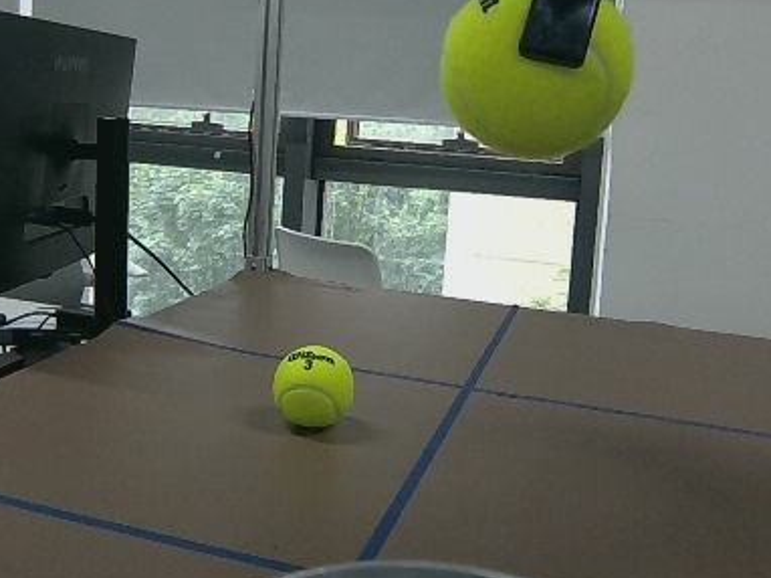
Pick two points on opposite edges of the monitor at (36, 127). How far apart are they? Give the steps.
Real span: about 31.2 cm
Edges: (22, 283), (47, 21)
Span in pixels = sqrt((47 - 22)^2 + (283 - 21)^2) = 263 px
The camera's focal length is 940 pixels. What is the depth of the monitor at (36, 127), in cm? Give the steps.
Distance = focal length * real span / span in pixels = 940 * 31.2 / 263 = 111.5 cm
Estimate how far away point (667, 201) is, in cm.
233.9
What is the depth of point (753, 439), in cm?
83.7
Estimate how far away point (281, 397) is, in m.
0.781
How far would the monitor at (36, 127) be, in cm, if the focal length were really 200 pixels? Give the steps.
Distance = focal length * real span / span in pixels = 200 * 31.2 / 263 = 23.7 cm
